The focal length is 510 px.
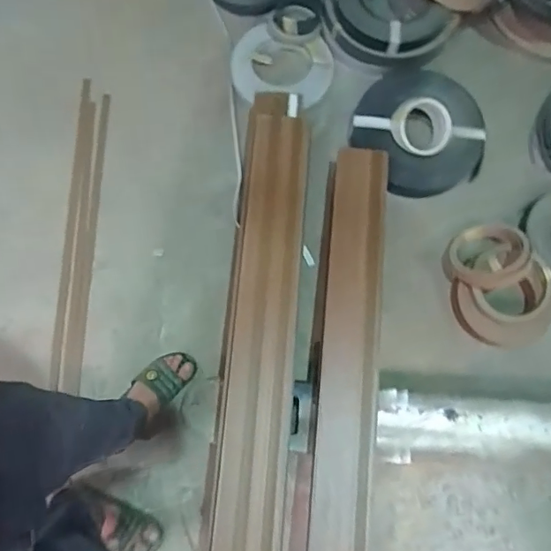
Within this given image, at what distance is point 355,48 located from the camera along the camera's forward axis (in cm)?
140.7

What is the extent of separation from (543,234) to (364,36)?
2.383ft

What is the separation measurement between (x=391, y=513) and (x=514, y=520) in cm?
29.1

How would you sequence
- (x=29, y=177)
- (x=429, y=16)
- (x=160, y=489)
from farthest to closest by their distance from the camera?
(x=29, y=177) → (x=429, y=16) → (x=160, y=489)

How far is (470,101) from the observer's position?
136.1 centimetres

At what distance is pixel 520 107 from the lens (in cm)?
143.0

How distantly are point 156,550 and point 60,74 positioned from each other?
1.418 meters

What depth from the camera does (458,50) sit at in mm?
1488

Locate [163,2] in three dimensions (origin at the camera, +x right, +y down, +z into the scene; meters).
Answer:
(-0.353, -0.864, 1.603)

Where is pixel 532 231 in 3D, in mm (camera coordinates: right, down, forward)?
(694, -118, 1372)

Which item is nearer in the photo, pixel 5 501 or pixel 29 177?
pixel 5 501

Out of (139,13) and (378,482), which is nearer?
(378,482)

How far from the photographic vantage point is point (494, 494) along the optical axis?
47.25 inches

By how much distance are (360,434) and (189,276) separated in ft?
1.984

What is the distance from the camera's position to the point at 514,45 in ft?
4.737

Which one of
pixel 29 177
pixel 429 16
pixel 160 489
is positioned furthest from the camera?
pixel 29 177

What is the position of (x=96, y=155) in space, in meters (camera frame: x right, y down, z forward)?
(-0.492, -0.329, 1.395)

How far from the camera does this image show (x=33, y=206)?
1.474m

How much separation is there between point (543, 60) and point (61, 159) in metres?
1.437

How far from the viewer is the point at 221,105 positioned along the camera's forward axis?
56.76 inches

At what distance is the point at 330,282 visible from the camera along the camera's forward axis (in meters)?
1.267

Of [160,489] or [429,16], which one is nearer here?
[160,489]

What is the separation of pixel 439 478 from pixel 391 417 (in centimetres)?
22.0
